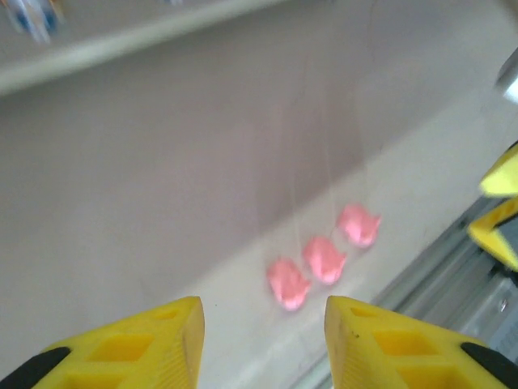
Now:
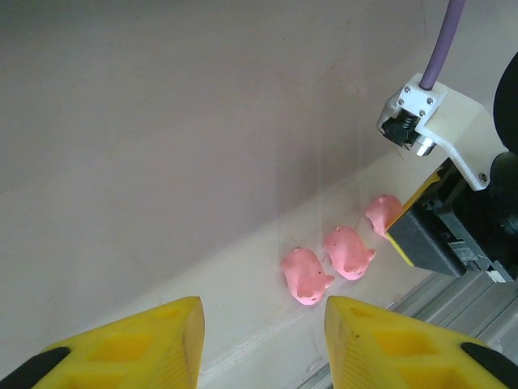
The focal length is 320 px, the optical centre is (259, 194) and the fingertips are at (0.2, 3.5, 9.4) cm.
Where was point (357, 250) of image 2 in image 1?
[330, 256]
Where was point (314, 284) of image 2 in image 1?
[296, 290]
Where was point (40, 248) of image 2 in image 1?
[59, 280]
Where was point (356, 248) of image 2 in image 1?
[329, 254]
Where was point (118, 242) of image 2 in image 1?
[125, 269]
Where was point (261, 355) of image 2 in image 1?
[256, 357]
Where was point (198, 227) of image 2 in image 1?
[192, 249]
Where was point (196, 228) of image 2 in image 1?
[190, 251]
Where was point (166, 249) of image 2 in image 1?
[166, 271]
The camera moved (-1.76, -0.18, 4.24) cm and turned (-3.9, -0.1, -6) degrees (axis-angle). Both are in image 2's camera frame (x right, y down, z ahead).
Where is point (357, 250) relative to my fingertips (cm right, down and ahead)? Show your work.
Same point in image 1: (330, 256)
Lens distortion: small
Without the rotation = (330, 256) rotated by (3.9, 0.1, 6) degrees = (324, 241)
Parallax in x = 324 − 357 = -33 px
Pixels from centre = 324 − 259 = 65 px
Depth = (focal length × move right − pixels from centre × move ahead) / parallax = (320 × (-1.76) − 65 × 4.24) / (-33) = (-563.2 − 275.6) / (-33) = -838.8 / (-33) = 25.4 cm
Right of the camera = (x − centre x) × depth / focal length = (357 − 259) × 25.4 / 320 = 7.8 cm
Down from the camera = (y − centre y) × depth / focal length = (250 − 194) × 25.4 / 320 = 4.4 cm
From the fingertips = (right, down, depth) − fingertips = (7.8, 4.4, 25.4) − (0.2, 3.5, 9.4) = (7.6, 0.9, 16.0) cm
Between the fingers? no
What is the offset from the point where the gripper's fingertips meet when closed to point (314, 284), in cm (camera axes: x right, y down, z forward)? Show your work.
Same point in image 1: (296, 290)
Lens distortion: small
Without the rotation = (296, 290) rotated by (3.9, 0.1, 6) degrees = (287, 270)
Parallax in x = 287 − 314 = -27 px
Pixels from centre = 287 − 259 = 28 px
Depth = (focal length × move right − pixels from centre × move ahead) / parallax = (320 × (-1.76) − 28 × 4.24) / (-27) = (-563.2 − 118.72) / (-27) = -681.92 / (-27) = 25.3 cm
Right of the camera = (x − centre x) × depth / focal length = (314 − 259) × 25.3 / 320 = 4.3 cm
Down from the camera = (y − centre y) × depth / focal length = (284 − 194) × 25.3 / 320 = 7.1 cm
From the fingertips = (right, down, depth) − fingertips = (4.3, 7.1, 25.3) − (0.2, 3.5, 9.4) = (4.1, 3.6, 15.9) cm
Between the fingers? no
